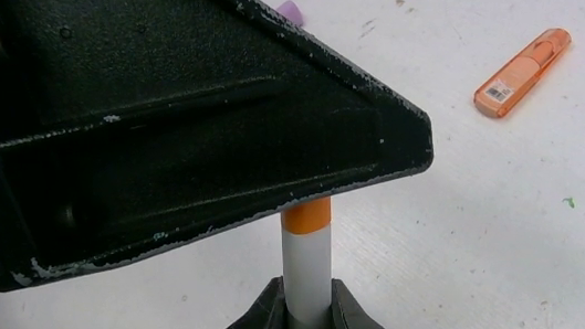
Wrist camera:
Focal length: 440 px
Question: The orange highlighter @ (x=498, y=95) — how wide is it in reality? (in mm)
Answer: Approximately 24 millimeters

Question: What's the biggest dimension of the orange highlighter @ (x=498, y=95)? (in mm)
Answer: Approximately 87 millimeters

